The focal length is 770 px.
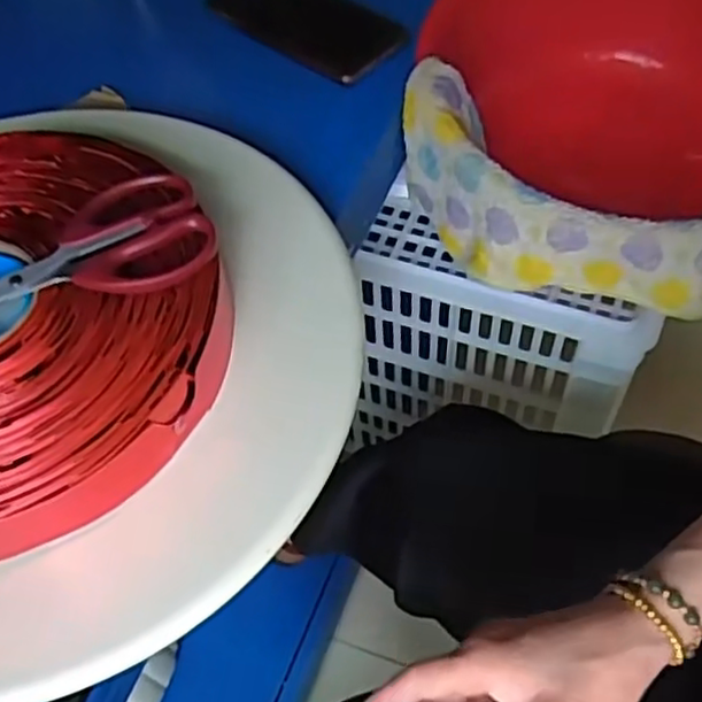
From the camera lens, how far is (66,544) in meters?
0.393

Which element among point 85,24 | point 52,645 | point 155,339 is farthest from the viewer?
point 85,24

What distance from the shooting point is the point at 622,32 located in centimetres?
70.6

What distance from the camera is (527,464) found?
52.0 centimetres

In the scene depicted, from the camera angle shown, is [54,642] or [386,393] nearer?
[54,642]

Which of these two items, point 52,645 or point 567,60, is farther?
point 567,60

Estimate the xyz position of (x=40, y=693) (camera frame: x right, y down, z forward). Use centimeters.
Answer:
(-14.6, 16.2, 35.1)

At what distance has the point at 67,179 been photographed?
1.593 ft

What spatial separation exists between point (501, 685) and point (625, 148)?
1.849 ft

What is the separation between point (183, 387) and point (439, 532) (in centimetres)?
20.5

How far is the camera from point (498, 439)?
552 mm

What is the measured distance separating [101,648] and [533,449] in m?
0.314

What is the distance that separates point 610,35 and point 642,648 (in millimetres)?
574

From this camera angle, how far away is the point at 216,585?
376mm

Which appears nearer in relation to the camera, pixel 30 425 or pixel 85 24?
pixel 30 425

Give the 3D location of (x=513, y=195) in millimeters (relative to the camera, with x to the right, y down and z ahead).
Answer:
(112, -104, 541)

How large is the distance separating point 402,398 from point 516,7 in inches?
15.27

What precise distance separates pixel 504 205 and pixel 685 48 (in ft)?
0.962

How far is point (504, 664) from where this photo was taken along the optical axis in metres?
0.332

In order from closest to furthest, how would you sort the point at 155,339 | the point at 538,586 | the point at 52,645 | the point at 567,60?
the point at 52,645 < the point at 155,339 < the point at 538,586 < the point at 567,60

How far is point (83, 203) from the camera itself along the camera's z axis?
1.537 ft

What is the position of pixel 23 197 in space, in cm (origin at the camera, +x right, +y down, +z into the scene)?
(-19.8, -9.1, 48.2)

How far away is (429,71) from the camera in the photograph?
593 mm
